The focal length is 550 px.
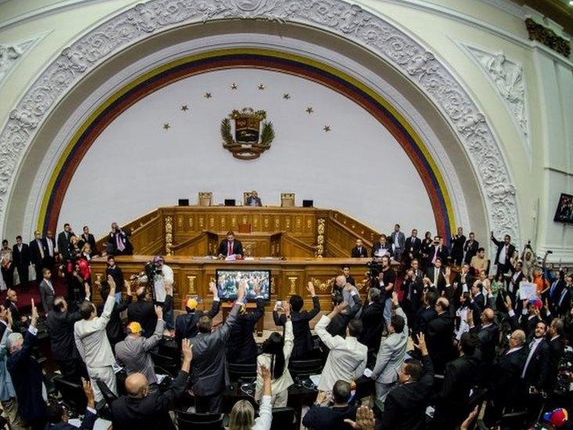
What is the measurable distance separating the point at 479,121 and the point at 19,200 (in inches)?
482

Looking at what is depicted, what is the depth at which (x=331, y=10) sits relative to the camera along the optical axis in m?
14.6

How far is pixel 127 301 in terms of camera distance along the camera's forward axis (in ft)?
25.0

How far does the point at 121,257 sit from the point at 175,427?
7039 mm

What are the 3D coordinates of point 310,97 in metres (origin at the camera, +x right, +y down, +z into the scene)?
(0.72, -3.58, 16.97)

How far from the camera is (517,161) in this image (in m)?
14.6

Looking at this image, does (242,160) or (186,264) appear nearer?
(186,264)

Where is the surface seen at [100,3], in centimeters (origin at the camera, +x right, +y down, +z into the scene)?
(-479, -544, 1404)

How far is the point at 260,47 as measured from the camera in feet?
52.4

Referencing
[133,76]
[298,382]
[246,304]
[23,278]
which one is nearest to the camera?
[298,382]

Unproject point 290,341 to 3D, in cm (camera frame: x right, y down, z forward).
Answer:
(4, 137, 602)

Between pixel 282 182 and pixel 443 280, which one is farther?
pixel 282 182

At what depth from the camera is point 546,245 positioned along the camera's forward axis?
14.4 meters

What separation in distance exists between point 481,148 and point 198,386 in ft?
37.6

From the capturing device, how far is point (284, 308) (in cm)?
691

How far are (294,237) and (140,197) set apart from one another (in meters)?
4.89

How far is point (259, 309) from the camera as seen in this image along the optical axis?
271 inches

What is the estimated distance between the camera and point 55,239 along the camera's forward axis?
51.1 feet

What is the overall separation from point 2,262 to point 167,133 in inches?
242

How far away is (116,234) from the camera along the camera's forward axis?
13434 millimetres

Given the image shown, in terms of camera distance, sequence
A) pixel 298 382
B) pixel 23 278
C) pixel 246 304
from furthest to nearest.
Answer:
pixel 23 278
pixel 246 304
pixel 298 382

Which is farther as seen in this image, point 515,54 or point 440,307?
point 515,54

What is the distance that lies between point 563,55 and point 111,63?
12.3 metres
